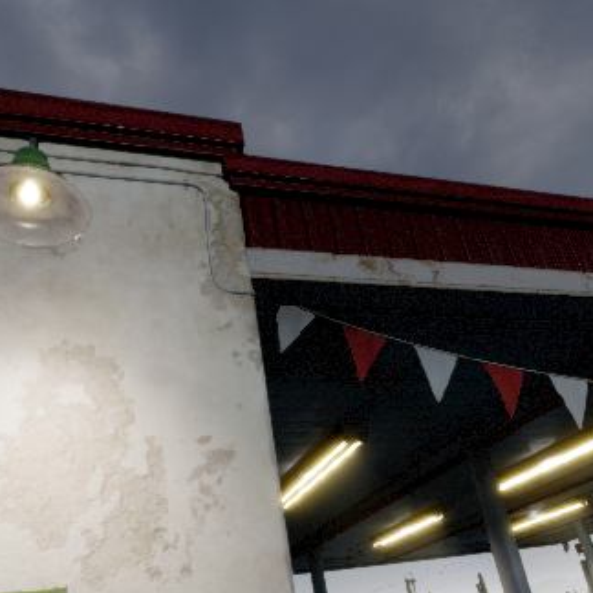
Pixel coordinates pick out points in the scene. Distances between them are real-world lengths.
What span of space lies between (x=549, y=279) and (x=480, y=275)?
0.54m

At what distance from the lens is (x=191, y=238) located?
316 centimetres

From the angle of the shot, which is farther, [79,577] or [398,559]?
[398,559]

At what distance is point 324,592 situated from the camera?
11243mm

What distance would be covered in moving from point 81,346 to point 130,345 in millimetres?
217

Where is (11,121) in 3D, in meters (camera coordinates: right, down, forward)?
(-1.47, -0.88, 3.15)

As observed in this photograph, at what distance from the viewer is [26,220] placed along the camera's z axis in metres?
2.48

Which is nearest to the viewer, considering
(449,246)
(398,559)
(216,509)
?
(216,509)

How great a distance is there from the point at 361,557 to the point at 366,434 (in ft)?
37.3

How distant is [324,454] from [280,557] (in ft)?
14.3

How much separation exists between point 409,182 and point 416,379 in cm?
223

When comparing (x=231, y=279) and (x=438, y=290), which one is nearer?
(x=231, y=279)

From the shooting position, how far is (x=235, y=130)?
11.8ft

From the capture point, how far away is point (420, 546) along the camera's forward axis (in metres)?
14.4

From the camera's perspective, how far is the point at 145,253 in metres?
3.02

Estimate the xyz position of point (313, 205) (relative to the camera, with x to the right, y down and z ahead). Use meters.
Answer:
(0.10, -0.52, 3.61)

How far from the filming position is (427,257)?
3671 millimetres

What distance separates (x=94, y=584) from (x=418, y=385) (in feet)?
13.1

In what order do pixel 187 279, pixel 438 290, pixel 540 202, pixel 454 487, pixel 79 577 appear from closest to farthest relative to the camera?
pixel 79 577 < pixel 187 279 < pixel 438 290 < pixel 540 202 < pixel 454 487

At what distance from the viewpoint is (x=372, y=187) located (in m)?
3.70

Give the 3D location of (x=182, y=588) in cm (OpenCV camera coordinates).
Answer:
(-45, 115, 217)

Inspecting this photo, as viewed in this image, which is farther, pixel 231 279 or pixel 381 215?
pixel 381 215

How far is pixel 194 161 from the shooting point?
11.4ft
